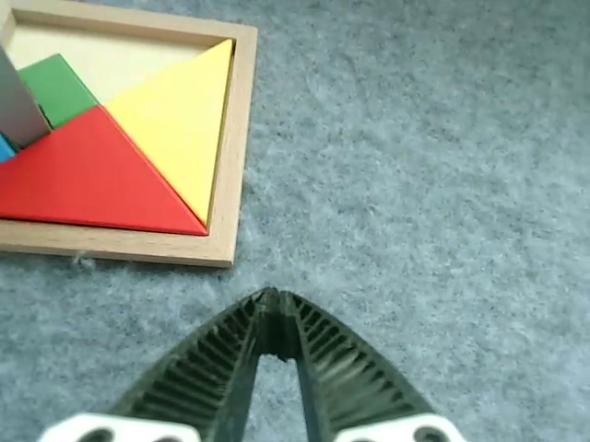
Report the depth value at the point at 272,256. Say it as you would aloud.
seventeen centimetres

Report the depth value at the point at 297,147. Say it as you would aloud.
nineteen centimetres

Report the depth value at the point at 321,348. Say it as you would aloud.
ten centimetres

